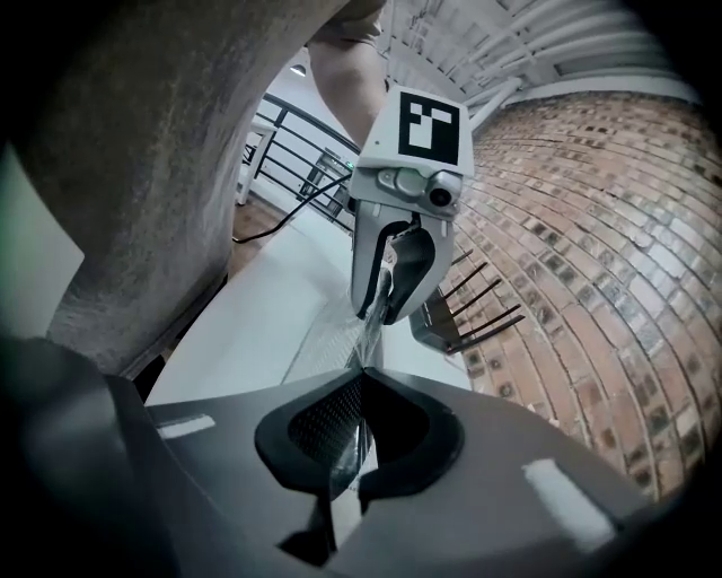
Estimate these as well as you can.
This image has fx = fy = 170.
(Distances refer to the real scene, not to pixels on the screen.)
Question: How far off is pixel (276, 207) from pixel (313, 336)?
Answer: 200.1 centimeters.

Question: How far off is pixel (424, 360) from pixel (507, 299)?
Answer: 35.0 centimeters.

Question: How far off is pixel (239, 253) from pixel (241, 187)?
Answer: 92.3 centimeters.

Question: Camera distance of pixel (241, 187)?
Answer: 139.4 centimeters.

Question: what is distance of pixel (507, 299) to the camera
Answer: 43.9 centimeters.

